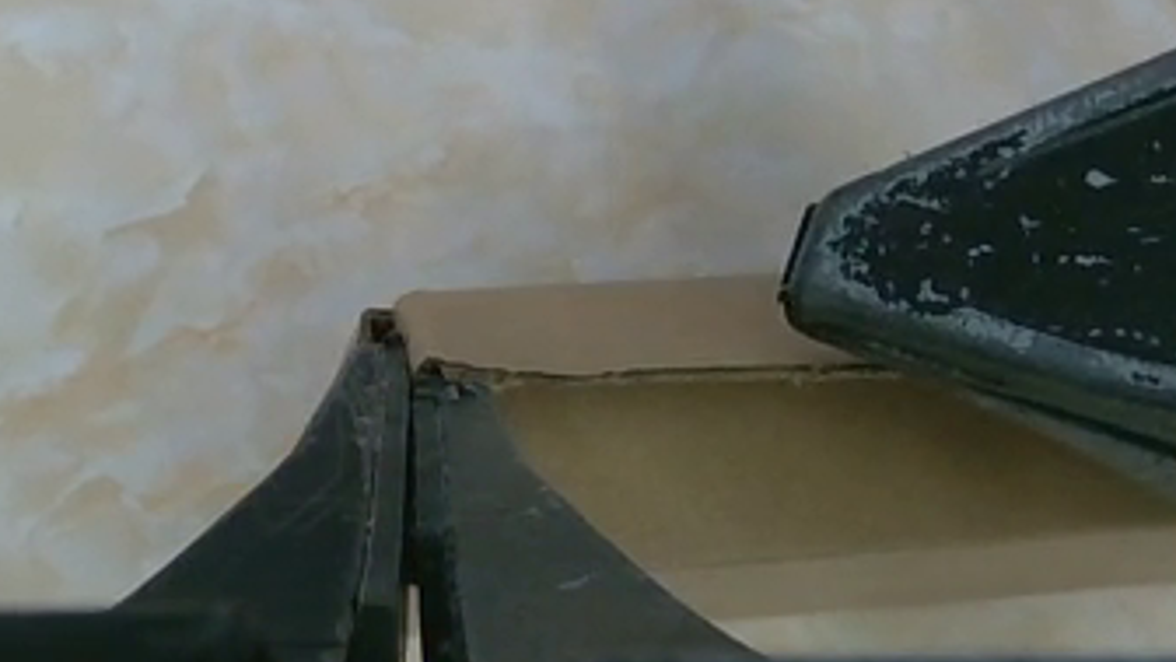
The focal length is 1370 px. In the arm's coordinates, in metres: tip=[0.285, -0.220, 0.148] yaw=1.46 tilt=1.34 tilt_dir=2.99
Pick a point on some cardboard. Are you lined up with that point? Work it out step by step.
Cardboard: pixel (775, 474)
Spot straight below the gripper: (321, 610)
Error right in the image ~ 0.042 m
Error up in the image ~ -0.006 m, ignoring height (the point only appears above the landing spot because of the viewpoint)
Image right, in the arm's axes = (cos(yaw), sin(yaw)) = (cos(1.46), sin(1.46)) = (0.111, 0.994)
Image up, in the arm's axes = (-sin(yaw), cos(yaw)) = (-0.994, 0.111)
Move = error right * image right + error up * image up = 0.042 * (0.111, 0.994) + (-0.006) * (-0.994, 0.111) = (0.011, 0.041) m
New position = tip + move = (0.285, -0.220) + (0.011, 0.041) = (0.296, -0.179) m
Distance to move = sqrt(0.011**2 + 0.041**2) = 0.042 m
Lined up (within 0.02 m)? 0.042 >= 0.02, so no
